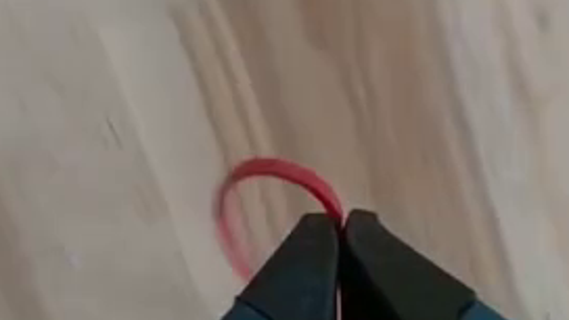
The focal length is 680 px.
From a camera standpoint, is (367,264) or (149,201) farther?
(149,201)

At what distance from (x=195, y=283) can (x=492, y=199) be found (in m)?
0.077

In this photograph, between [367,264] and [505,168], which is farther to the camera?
[505,168]

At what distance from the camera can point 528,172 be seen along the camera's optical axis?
0.565ft

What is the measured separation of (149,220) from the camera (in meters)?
0.163

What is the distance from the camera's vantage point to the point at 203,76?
0.517 ft

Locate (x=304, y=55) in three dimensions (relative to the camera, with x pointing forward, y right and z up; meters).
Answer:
(0.160, 0.005, 0.025)

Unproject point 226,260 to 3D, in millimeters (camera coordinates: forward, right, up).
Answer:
(167, -14, -24)

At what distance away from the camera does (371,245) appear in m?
0.090

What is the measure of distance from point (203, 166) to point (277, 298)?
9.1 centimetres

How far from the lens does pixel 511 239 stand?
0.576 ft

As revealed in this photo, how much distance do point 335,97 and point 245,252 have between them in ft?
0.143

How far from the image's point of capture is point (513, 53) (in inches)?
6.52

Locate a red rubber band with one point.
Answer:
[279,191]

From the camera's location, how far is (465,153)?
0.169 m

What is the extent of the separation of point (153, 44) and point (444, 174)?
0.253 ft

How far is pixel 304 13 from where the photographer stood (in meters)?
0.157
